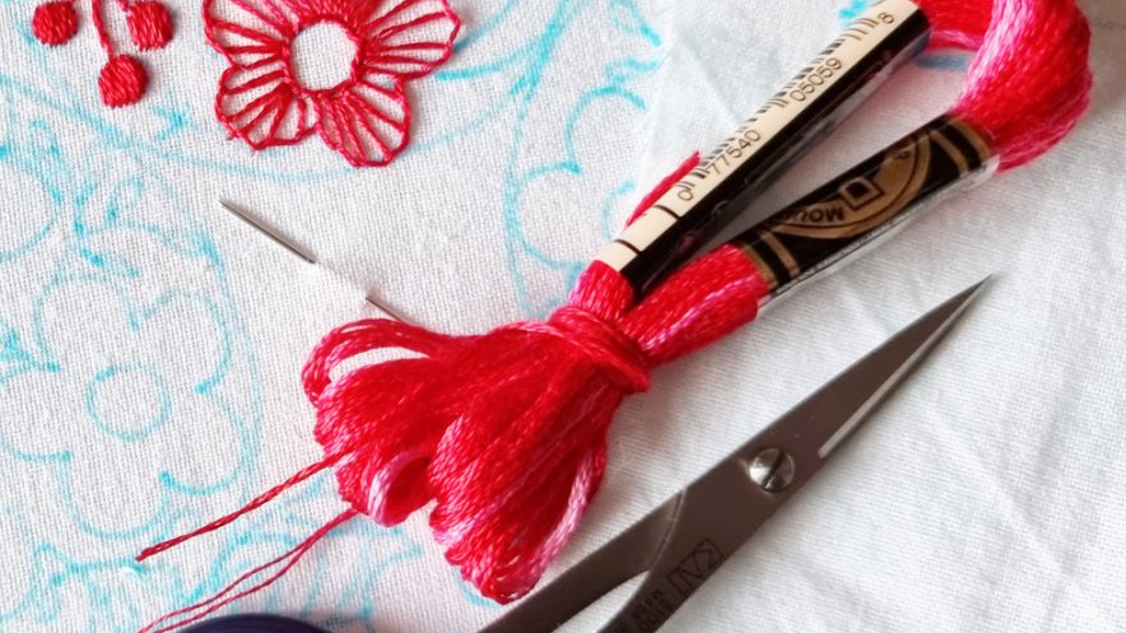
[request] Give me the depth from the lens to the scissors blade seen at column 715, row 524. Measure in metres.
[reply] 0.30 metres
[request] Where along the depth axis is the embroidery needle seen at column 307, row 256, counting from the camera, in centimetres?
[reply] 32 centimetres
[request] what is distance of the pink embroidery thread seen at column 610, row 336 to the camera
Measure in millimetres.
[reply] 301 millimetres
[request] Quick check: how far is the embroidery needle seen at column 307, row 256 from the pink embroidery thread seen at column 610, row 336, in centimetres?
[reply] 4 centimetres
